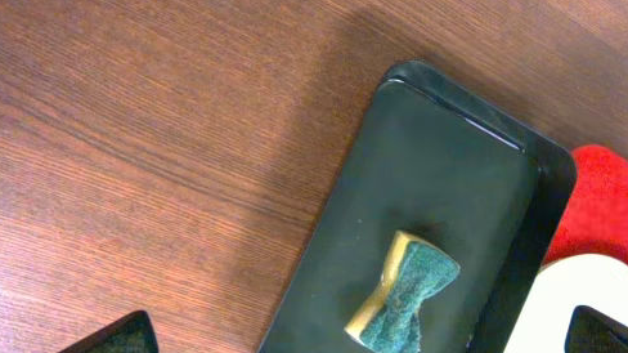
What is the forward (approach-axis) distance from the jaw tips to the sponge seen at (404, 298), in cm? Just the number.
18.0

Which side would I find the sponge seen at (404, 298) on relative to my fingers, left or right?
right

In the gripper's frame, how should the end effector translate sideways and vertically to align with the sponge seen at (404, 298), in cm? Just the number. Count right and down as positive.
[3.1, 14.8]

